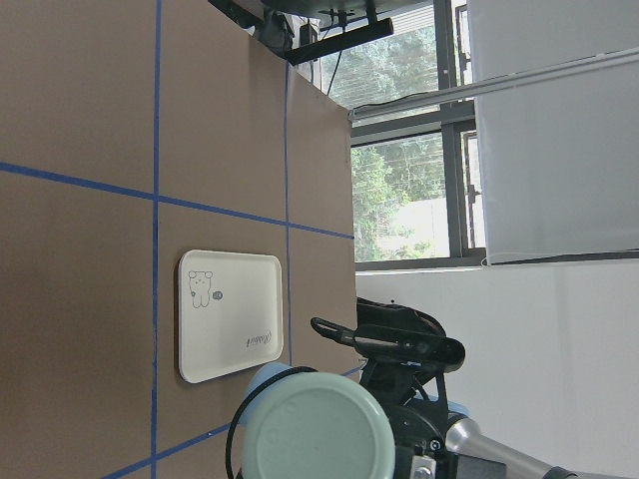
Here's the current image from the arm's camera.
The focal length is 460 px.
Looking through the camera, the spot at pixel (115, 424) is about 64.2 centimeters away.
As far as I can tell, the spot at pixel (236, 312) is 89.1 centimeters from the camera.
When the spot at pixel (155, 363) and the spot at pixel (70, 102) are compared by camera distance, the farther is the spot at pixel (155, 363).
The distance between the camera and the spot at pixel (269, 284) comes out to 99.4 centimeters.
